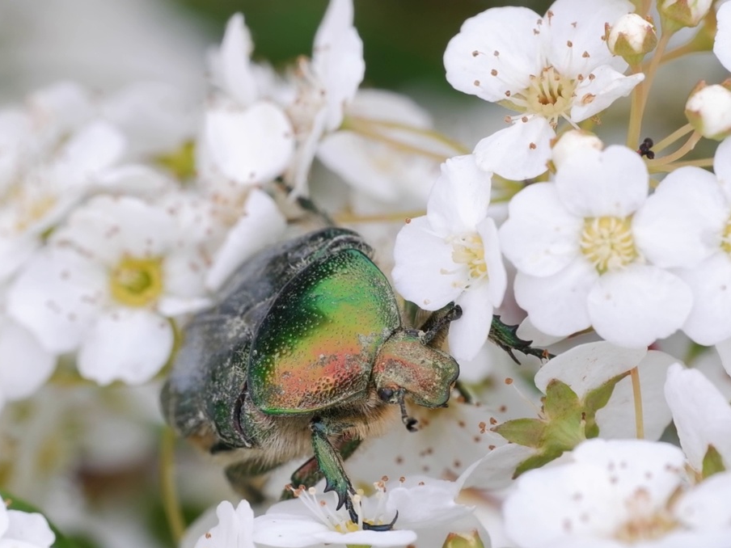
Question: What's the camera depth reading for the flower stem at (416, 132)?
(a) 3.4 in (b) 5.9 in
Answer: a

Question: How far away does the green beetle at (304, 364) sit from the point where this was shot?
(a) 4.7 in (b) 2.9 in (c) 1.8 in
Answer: b

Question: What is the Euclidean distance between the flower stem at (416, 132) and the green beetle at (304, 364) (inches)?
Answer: 0.7 in.

